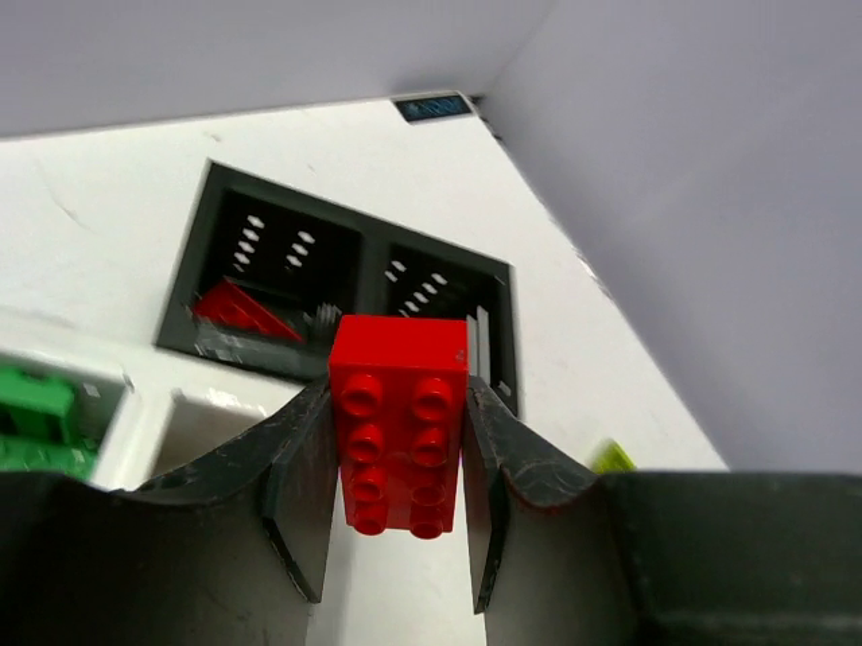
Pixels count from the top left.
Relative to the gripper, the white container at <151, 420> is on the left.
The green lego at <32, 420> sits 216 mm from the camera.
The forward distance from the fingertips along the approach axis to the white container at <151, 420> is 19 mm.
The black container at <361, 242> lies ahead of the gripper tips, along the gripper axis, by 142 mm.
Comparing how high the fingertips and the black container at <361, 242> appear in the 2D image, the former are lower.
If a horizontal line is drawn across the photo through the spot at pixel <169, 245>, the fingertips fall below it.
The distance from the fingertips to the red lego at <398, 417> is 22 mm.
